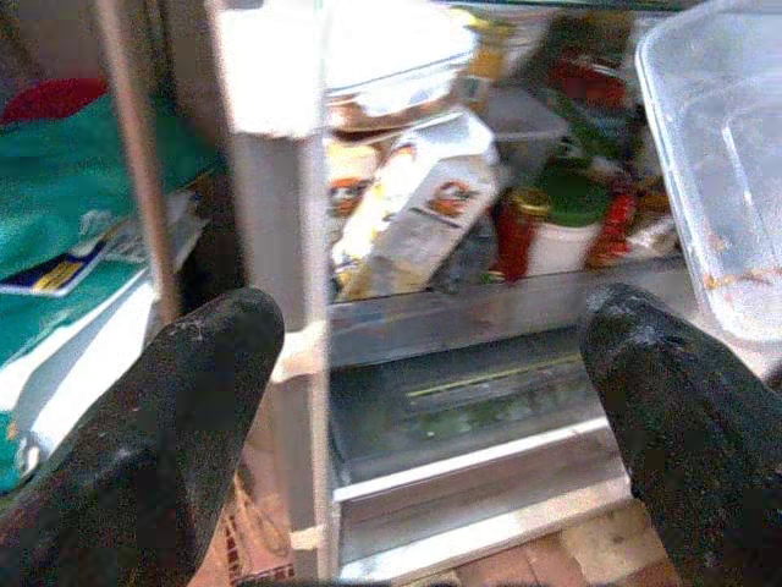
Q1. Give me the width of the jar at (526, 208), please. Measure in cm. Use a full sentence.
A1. The jar at (526, 208) has a width of 3.6 cm.

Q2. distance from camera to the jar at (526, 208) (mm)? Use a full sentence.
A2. From the viewpoint of this photo, the jar at (526, 208) is 437 mm away.

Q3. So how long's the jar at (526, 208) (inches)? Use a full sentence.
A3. Taking its longest dimension, the jar at (526, 208) measures about 3.2 in.

